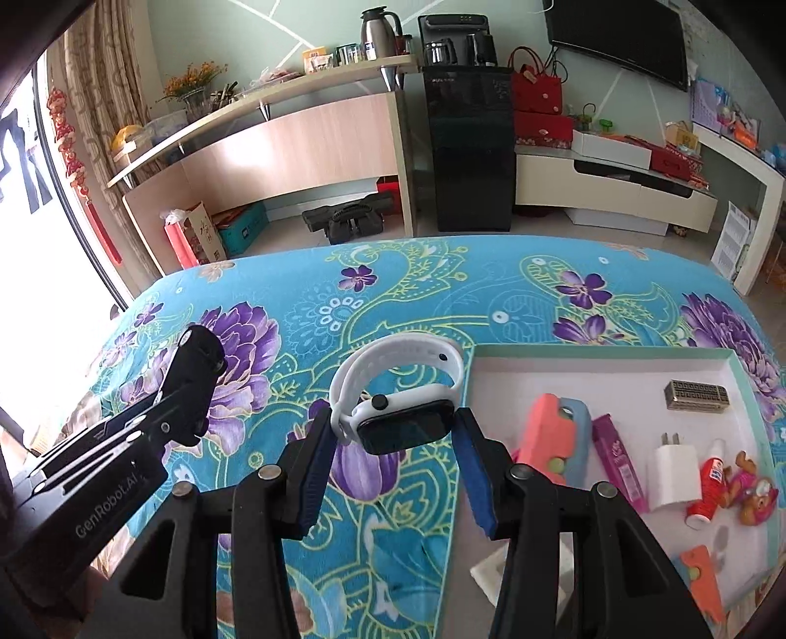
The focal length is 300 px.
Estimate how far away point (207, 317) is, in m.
0.34
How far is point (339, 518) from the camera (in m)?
0.17
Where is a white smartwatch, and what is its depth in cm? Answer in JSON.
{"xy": [410, 418], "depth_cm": 10.1}
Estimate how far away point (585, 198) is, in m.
1.02
